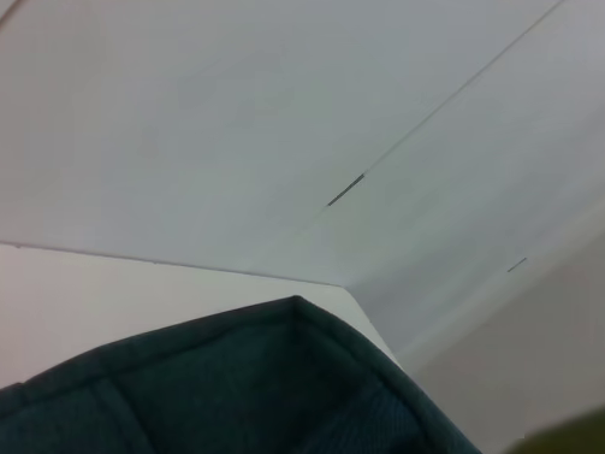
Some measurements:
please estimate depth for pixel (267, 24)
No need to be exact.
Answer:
Roughly 41 cm.
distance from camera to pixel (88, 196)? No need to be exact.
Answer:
46 cm from the camera.
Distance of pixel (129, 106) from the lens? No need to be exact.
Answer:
The depth is 41 cm.
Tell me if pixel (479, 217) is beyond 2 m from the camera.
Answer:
No
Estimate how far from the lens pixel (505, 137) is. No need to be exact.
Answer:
The camera is 75 cm from pixel (505, 137).
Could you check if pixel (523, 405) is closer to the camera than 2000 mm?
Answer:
Yes
